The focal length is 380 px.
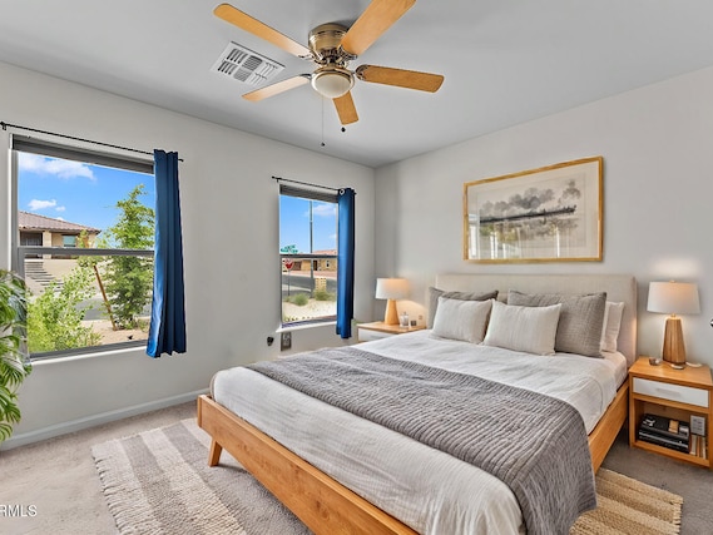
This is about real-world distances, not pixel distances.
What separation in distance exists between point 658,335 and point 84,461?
3988mm

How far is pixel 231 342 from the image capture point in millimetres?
3599

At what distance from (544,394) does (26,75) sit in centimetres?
375

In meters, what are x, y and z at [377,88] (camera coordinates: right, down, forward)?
(0.16, -1.34, 2.86)

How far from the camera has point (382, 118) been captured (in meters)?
3.40

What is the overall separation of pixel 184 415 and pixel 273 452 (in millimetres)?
1667

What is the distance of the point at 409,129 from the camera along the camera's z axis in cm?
366

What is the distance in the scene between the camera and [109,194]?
120 inches

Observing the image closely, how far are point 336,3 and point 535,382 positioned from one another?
2252 millimetres

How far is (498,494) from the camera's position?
1.14 m

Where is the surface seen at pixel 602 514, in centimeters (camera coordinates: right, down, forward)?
(118, 119, 186)

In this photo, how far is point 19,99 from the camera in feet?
8.20

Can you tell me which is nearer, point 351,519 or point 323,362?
point 351,519

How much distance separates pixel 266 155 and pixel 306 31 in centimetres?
182

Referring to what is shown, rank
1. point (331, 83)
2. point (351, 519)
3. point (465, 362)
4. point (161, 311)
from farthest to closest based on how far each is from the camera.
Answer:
1. point (161, 311)
2. point (465, 362)
3. point (331, 83)
4. point (351, 519)

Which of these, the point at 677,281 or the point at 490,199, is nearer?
the point at 677,281

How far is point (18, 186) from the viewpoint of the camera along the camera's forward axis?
101 inches

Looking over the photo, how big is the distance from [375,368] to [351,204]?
99.9 inches

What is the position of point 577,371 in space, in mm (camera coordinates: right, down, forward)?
(1298, 613, 2274)

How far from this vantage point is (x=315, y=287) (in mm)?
4463

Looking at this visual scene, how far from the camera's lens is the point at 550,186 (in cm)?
335

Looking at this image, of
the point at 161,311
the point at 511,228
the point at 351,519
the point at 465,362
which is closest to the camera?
the point at 351,519

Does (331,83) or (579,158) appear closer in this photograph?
(331,83)
